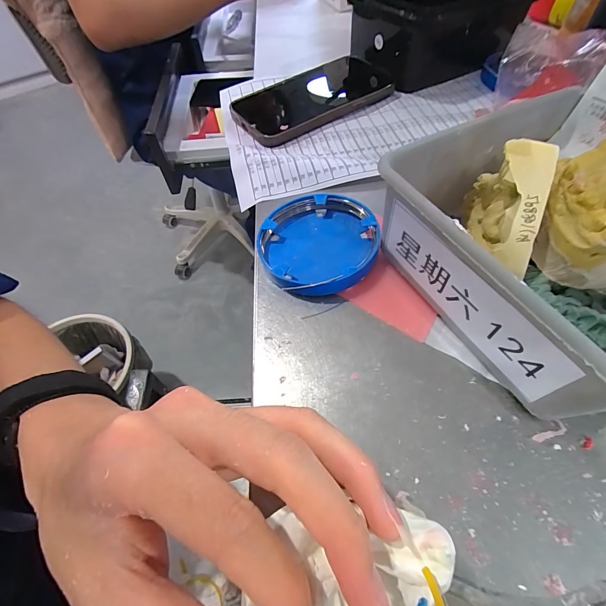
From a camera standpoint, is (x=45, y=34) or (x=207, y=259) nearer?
(x=45, y=34)

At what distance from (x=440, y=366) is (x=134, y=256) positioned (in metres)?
1.467

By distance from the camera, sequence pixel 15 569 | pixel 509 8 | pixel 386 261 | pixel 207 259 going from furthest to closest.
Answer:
pixel 207 259 → pixel 509 8 → pixel 15 569 → pixel 386 261

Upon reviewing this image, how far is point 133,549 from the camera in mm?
108

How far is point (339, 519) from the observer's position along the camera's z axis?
95 mm

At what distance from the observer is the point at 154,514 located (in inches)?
3.64

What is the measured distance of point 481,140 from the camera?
20.1cm

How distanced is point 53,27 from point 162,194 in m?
0.813

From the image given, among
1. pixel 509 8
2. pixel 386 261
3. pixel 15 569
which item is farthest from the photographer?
pixel 509 8

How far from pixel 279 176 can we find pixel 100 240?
1482 mm

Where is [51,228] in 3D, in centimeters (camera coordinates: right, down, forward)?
(-112.9, -33.4, 148.0)

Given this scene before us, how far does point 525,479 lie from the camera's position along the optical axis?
0.147 metres

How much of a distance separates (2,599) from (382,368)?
1.117 ft

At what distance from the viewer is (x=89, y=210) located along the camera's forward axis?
1.512m

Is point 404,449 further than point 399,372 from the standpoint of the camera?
No

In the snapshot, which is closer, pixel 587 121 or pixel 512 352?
pixel 512 352

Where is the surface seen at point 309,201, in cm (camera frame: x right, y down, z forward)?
(0.5, -7.3, 23.7)

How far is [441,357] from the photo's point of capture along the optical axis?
7.08 inches

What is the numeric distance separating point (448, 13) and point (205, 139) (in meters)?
0.391

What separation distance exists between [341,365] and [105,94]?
97.6 centimetres

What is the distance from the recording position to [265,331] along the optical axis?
196 millimetres

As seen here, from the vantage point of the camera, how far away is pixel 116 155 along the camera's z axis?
946mm

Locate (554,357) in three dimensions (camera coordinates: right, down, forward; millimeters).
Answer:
(99, 22, 130)
